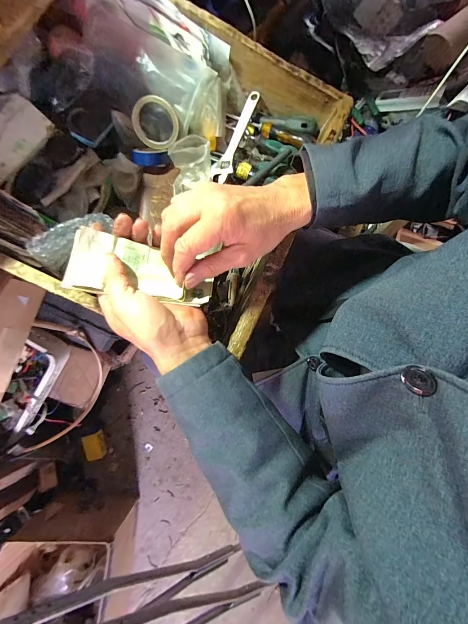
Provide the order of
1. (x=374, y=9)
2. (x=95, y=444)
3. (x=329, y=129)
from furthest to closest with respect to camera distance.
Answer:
(x=95, y=444), (x=374, y=9), (x=329, y=129)

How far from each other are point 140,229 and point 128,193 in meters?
0.163

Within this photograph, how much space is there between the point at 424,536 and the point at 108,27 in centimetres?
59.9

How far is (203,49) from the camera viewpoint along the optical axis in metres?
0.379

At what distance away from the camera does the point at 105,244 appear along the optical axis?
11.52 inches

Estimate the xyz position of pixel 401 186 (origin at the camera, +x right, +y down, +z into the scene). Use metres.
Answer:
(0.171, -0.128, 0.296)

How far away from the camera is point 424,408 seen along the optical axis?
0.637ft

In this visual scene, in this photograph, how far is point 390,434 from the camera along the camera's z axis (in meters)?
0.223

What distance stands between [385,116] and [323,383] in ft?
2.127

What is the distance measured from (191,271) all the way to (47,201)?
0.215m

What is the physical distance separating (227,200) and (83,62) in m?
0.323

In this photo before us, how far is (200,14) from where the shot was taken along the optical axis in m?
0.362

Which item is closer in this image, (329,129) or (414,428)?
(414,428)

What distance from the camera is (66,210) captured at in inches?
14.56

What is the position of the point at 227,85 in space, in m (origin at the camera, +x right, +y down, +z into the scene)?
(-0.009, -0.327, 0.419)

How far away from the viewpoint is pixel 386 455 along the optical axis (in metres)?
0.219

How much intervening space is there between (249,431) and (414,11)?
2.736 ft

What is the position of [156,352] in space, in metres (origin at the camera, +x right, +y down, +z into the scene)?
(-0.071, 0.037, 0.264)

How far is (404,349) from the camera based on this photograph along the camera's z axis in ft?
0.687

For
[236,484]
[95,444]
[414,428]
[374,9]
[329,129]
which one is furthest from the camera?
[95,444]

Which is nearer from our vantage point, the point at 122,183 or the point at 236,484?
the point at 236,484

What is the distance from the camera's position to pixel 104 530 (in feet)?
2.721

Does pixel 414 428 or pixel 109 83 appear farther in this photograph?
pixel 109 83
